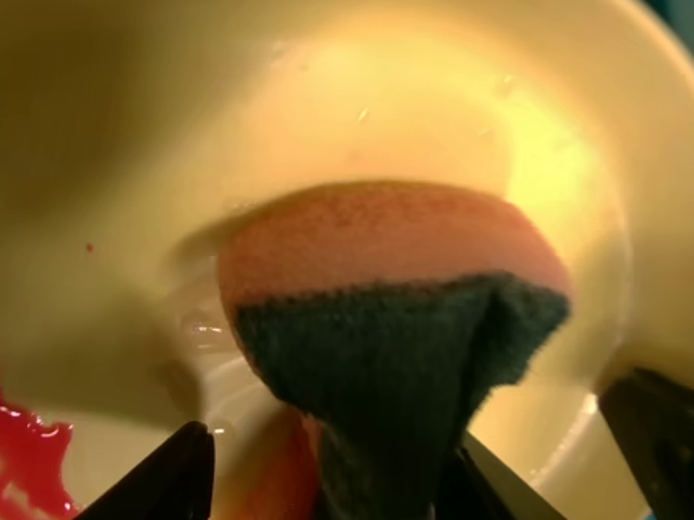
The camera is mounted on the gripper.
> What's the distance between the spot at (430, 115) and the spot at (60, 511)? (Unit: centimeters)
10.0
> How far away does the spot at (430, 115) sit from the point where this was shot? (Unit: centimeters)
8.3
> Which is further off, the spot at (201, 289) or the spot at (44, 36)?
spot at (201, 289)
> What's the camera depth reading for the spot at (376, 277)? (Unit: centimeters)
6.4
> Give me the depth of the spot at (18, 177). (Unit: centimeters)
6.8
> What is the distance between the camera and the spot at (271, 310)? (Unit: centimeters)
6.1
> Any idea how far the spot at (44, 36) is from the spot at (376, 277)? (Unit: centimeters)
4.9
